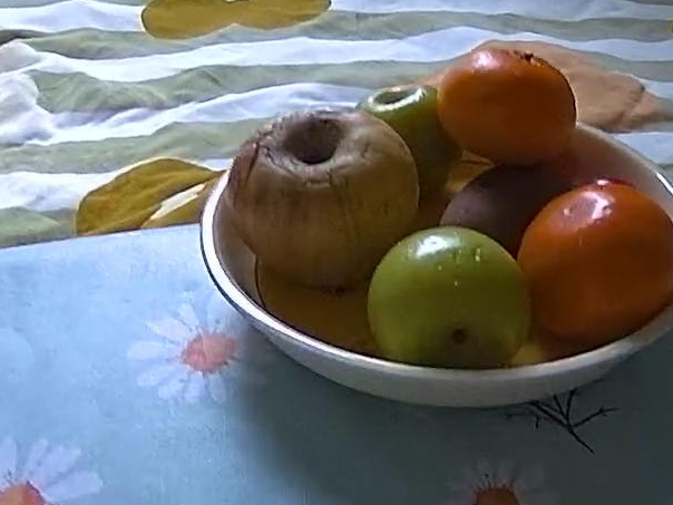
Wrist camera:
the white bowl at 231,264 camera distance (m): 0.300
the orange at 503,104 depth from viewpoint (m): 0.316
the orange at 503,104 width across (m): 0.056
the white bowl at 231,264 to the orange at 503,104 straight line (m): 0.123
